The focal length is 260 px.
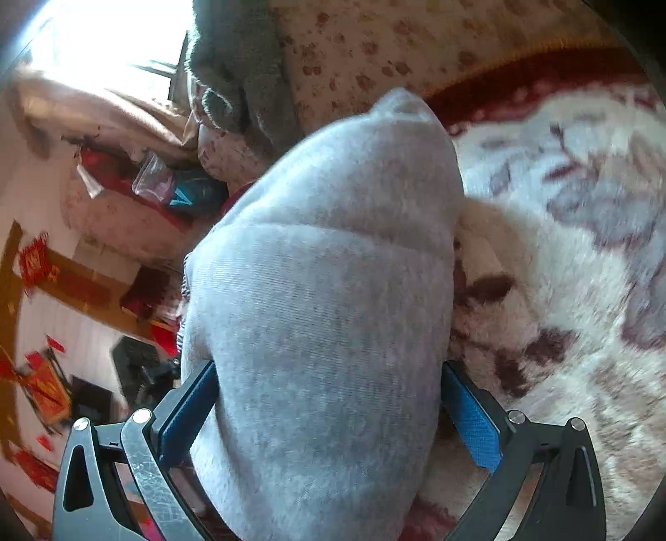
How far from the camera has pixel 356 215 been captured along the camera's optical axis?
0.294 feet

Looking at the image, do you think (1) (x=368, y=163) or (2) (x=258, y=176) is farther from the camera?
(2) (x=258, y=176)

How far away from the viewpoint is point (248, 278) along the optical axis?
0.09 meters

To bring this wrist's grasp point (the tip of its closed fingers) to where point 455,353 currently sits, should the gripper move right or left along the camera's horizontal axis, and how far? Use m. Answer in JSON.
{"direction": "right", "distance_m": 0.066}

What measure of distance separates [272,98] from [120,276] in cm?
186.0

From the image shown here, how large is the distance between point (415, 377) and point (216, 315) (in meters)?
0.08

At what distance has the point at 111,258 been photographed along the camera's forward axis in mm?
1416

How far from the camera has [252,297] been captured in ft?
0.29

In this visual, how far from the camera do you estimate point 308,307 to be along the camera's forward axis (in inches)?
3.30

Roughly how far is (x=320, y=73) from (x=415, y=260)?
16.49 inches

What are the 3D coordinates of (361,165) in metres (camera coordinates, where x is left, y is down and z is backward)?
(-0.013, -0.048, -0.092)

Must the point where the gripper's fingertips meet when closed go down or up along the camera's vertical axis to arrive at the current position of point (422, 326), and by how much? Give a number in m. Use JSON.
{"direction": "up", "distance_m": 0.021}

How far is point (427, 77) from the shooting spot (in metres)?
0.23

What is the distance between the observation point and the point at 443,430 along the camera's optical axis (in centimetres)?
10.5

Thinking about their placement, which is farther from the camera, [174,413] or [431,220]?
[431,220]

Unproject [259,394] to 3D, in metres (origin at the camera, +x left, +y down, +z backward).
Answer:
(0.025, 0.038, -0.083)

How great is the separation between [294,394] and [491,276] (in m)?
0.12

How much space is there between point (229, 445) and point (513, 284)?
154 mm

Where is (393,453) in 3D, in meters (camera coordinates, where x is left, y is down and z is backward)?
(-0.024, 0.062, -0.078)

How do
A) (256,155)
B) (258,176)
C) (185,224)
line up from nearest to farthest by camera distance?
(256,155) < (258,176) < (185,224)

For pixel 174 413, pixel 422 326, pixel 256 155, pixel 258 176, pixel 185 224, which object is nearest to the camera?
pixel 174 413

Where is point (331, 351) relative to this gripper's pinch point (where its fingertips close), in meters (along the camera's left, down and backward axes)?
(0.000, -0.015, 0.047)

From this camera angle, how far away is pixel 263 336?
0.277ft

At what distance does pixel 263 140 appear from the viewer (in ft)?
1.59

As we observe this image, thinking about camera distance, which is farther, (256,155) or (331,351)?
(256,155)

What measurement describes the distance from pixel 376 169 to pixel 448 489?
0.15 metres

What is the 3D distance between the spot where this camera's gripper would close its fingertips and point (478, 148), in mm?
202
